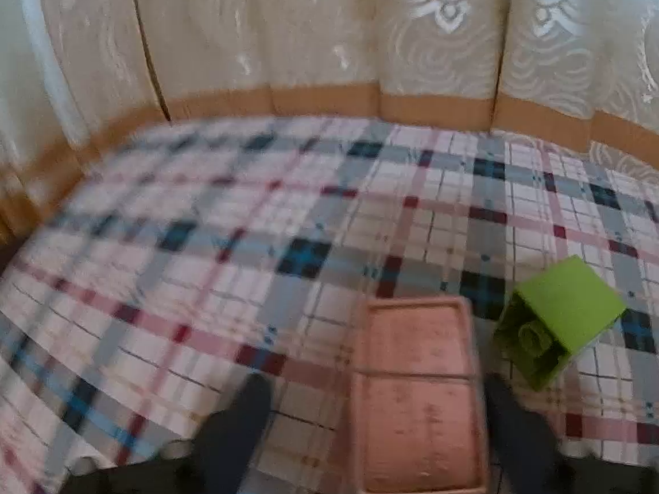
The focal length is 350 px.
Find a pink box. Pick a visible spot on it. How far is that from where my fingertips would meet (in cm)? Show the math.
Where the fingertips would meet: pixel (373, 380), depth ≈ 13.1 cm
Pink box: pixel (417, 399), depth ≈ 8.8 cm
Forward = object depth − fingertip depth = 8.8 − 13.1 = -4.3 cm
Right of the fingertips ≈ 1.2 cm
Down from the fingertips ≈ -0.6 cm
Straight-line distance = √(forward² + right² + down²) = √((-4.3)² + 1.2² + (-0.6)²) = 4.5 cm
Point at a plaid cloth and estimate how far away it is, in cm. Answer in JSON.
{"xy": [219, 252], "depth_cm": 17.2}
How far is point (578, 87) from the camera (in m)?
0.21
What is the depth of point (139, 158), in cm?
24.7
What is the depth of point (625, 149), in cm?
22.5
